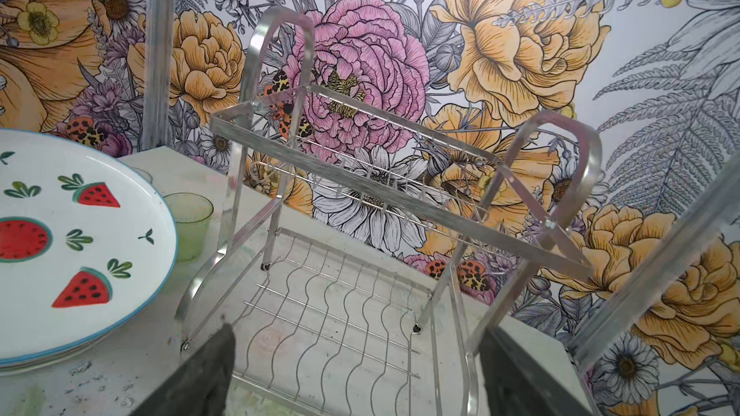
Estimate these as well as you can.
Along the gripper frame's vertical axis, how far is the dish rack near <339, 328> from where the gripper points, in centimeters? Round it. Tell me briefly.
Move 35 cm down.
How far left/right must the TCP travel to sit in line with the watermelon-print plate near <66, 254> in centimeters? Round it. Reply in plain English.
24 cm left to line up with the watermelon-print plate near <66, 254>.
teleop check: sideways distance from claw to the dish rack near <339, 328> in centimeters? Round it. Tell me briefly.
I'd say 3 cm left.
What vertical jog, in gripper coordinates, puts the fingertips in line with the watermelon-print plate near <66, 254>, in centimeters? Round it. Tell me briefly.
It's 7 cm down in the gripper's frame.
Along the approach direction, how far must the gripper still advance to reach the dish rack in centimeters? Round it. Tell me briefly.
Approx. 27 cm.
